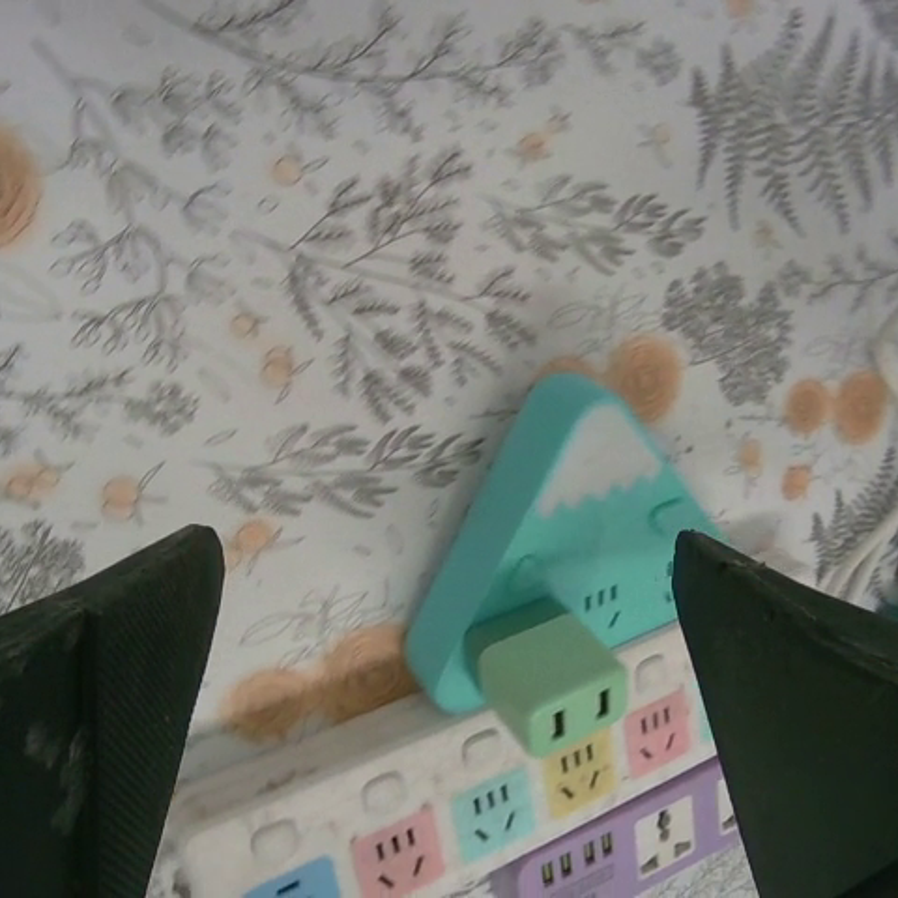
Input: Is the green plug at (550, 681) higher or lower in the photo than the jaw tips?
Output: lower
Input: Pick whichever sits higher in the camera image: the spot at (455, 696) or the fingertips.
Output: the fingertips
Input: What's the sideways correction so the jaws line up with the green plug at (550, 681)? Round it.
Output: right: 0.04 m
